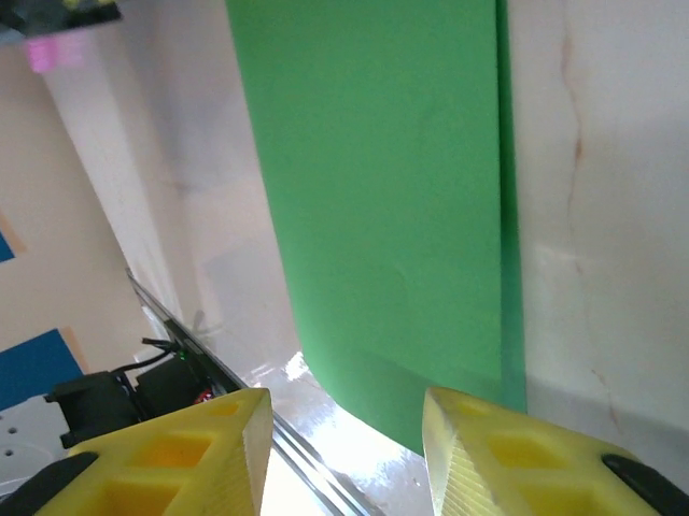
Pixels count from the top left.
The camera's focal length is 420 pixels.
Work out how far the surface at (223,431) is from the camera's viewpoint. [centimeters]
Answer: 7.1
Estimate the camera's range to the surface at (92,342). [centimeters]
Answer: 68.4
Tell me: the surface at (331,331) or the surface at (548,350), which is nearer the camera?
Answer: surface at (548,350)
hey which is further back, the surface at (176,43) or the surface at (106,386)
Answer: surface at (106,386)
